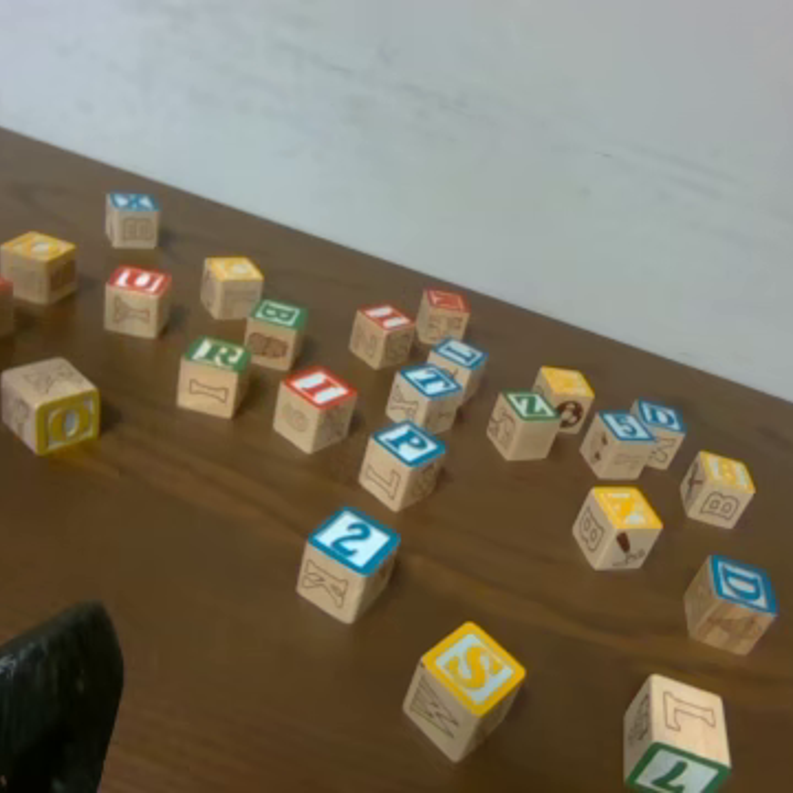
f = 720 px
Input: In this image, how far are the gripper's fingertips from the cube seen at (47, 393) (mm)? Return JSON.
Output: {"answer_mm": 292}
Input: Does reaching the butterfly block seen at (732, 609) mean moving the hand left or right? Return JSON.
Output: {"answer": "right"}
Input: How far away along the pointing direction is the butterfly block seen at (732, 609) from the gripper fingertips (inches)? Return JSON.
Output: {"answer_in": 7.5}
